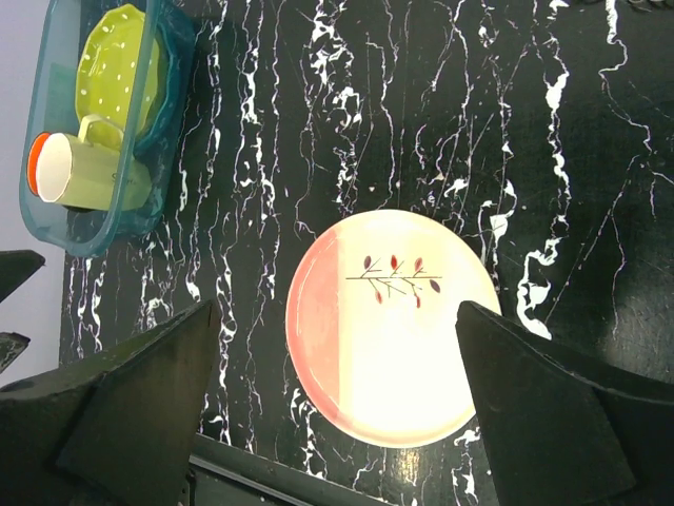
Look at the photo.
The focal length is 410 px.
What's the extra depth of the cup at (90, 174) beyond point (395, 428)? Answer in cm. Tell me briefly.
11.9cm more distance.
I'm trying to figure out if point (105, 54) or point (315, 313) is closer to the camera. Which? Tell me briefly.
Point (315, 313).
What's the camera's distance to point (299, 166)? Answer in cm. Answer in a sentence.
The depth is 43.9cm.
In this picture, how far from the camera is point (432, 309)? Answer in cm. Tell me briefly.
35.1cm or so.
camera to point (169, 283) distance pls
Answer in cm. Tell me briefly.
54.0cm.
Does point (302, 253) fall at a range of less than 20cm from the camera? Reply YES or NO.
NO
